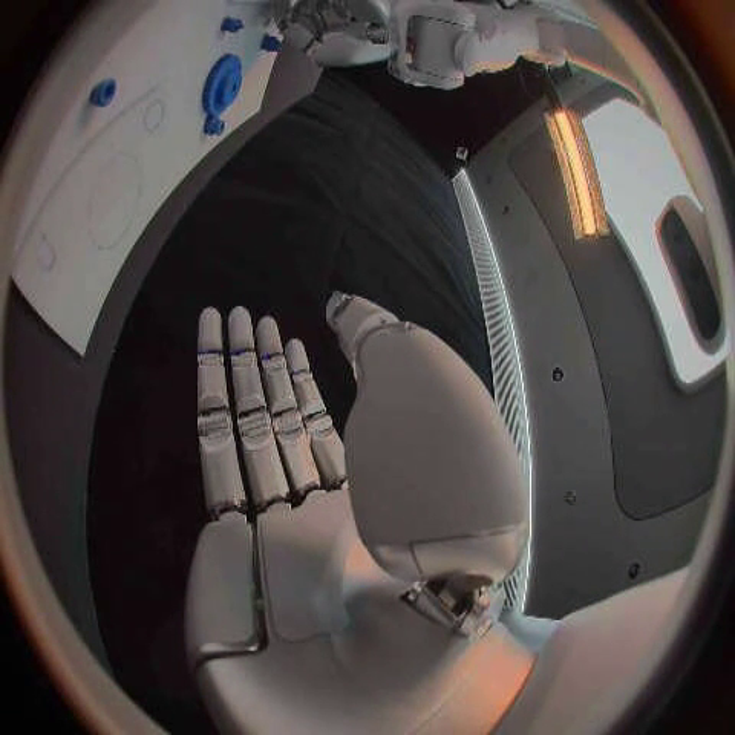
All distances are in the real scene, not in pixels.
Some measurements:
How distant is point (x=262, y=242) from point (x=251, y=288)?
13.5 cm.

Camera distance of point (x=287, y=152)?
65.6 cm.

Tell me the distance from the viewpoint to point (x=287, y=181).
62.5 cm.

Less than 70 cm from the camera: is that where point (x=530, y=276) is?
No.

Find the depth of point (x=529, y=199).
120.9 cm.

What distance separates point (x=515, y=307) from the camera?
122.7 cm.

